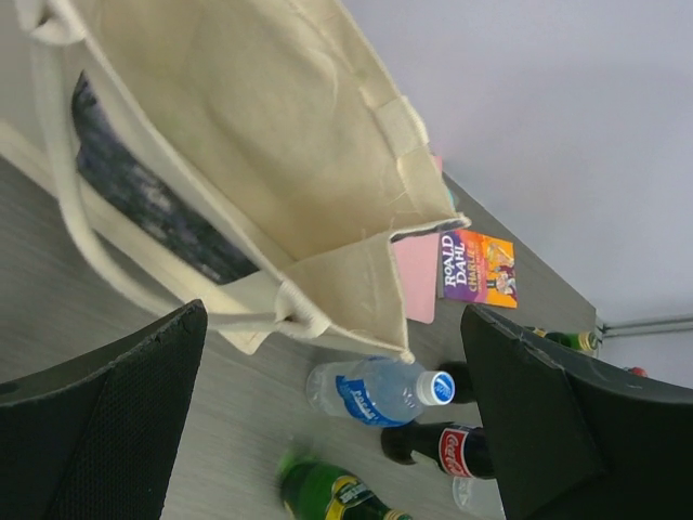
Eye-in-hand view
Q: Between the bag seen at (238, 141) and point (78, 156), how far is it, in m? Leave out the unit.
A: 0.153
Q: which is nearer, point (475, 236) or the bag seen at (238, 141)
A: bag seen at (238, 141)
Q: What's the depth to point (415, 62), in m? Leave out the unit.
A: 0.624
Q: Point (522, 358) to point (415, 62), how far, in m? Leave out the unit.
A: 0.613
